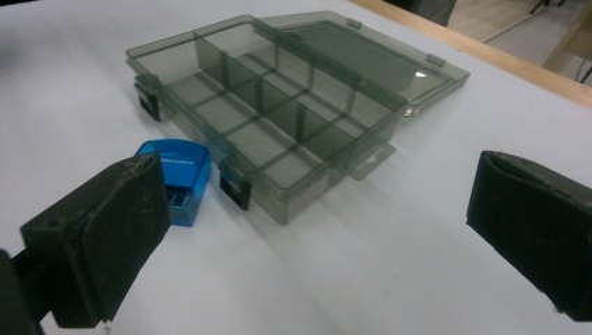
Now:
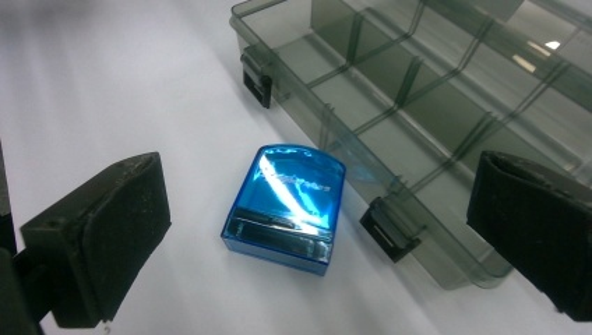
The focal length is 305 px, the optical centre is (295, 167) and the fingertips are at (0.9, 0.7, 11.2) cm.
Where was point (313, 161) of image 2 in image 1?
[183, 147]
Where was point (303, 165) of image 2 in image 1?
[175, 150]
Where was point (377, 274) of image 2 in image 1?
[233, 222]
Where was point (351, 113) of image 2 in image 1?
[224, 121]
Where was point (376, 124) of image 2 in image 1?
[243, 127]
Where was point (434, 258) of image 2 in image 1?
[268, 201]
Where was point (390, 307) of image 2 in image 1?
[240, 242]
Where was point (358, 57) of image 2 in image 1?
[233, 85]
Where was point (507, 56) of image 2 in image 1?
[330, 74]
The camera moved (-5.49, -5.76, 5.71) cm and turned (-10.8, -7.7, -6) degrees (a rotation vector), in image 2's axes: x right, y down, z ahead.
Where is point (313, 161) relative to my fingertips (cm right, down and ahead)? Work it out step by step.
In image 1: (183, 147)
Lens distortion: small
Corrected for the turn = (183, 147) rotated by (10.8, 7.7, 6) degrees = (230, 80)
Shift in x = 230 - 313 = -83 px
Pixels from centre = 230 - 295 = -65 px
Depth = (focal length * move right - pixels from centre * move ahead) / shift = (305 * (-5.49) - (-65) * 5.71) / (-83) = (-1674.45 - (-371.15)) / (-83) = -1303.3 / (-83) = 15.7 cm
Right of the camera = (x - centre x) * depth / focal length = (313 - 295) * 15.7 / 305 = 0.9 cm
Down from the camera = (y - centre y) * depth / focal length = (161 - 167) * 15.7 / 305 = -0.3 cm
From the fingertips = (right, down, depth) - fingertips = (0.9, -0.3, 15.7) - (0.9, 0.7, 11.2) = (0.0, -1.0, 4.5) cm
Would the fingertips close on that exact spot? no
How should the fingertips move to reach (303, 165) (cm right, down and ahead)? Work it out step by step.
In image 1: (175, 150)
Lens distortion: small
Corrected for the turn = (175, 150) rotated by (10.8, 7.7, 6) degrees = (223, 83)
Shift in y = 83 - 165 = -82 px
Pixels from centre = 83 - 167 = -84 px
Depth = (focal length * move down - pixels from centre * move ahead) / shift = (305 * (-5.76) - (-84) * 5.71) / (-82) = (-1756.8 - (-479.64)) / (-82) = -1277.16 / (-82) = 15.6 cm
Right of the camera = (x - centre x) * depth / focal length = (303 - 295) * 15.6 / 305 = 0.4 cm
Down from the camera = (y - centre y) * depth / focal length = (165 - 167) * 15.6 / 305 = -0.1 cm
From the fingertips = (right, down, depth) - fingertips = (0.4, -0.1, 15.6) - (0.9, 0.7, 11.2) = (-0.5, -0.8, 4.4) cm
Would the fingertips close on that exact spot? no
